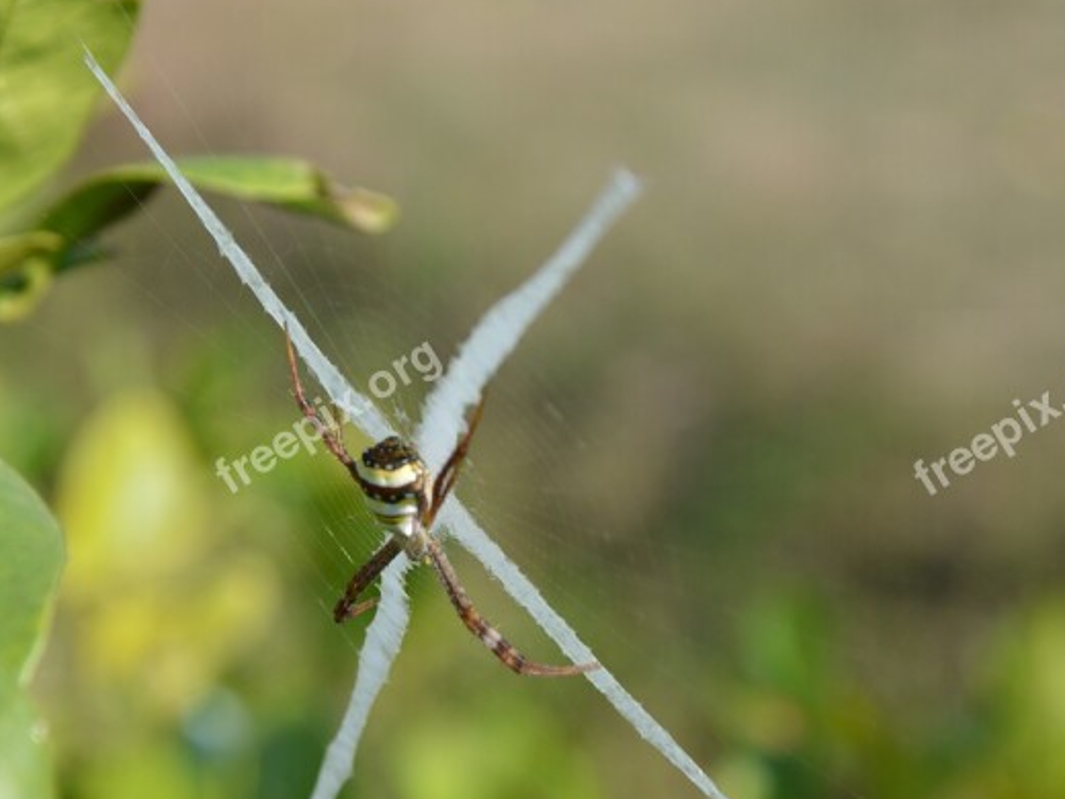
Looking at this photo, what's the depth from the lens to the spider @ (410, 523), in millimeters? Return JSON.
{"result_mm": 291}
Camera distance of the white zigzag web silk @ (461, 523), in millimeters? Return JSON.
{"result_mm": 302}
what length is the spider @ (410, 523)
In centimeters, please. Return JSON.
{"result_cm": 4}
